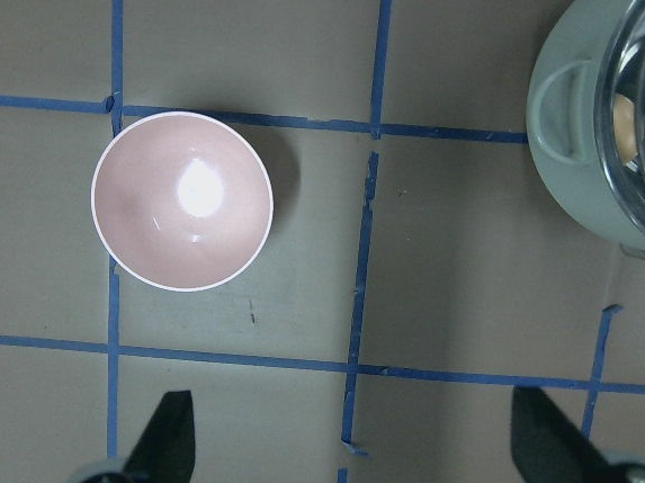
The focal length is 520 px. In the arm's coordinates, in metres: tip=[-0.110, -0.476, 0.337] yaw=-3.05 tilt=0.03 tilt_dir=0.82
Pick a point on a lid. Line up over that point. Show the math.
Lid: at (632, 106)
Where the gripper would land: (332, 227)
Offset right in the picture ≈ 0.231 m
Offset up in the picture ≈ 0.102 m
Picture right, in the arm's axes = (cos(yaw), sin(yaw)) = (cos(-3.05), sin(-3.05)) = (-0.996, -0.091)
Picture up, in the arm's axes = (-sin(yaw), cos(yaw)) = (0.091, -0.996)
Move = offset right × picture right + offset up × picture up = 0.231 × (-0.996, -0.091) + 0.102 × (0.091, -0.996) = (-0.221, -0.123) m
New position = tip + move = (-0.110, -0.476) + (-0.221, -0.123) = (-0.331, -0.599) m
Length of the move = √((-0.221)² + (-0.123)²) = 0.253 m
Lined up already (within 0.02 m)? 0.253 ≥ 0.02, so no
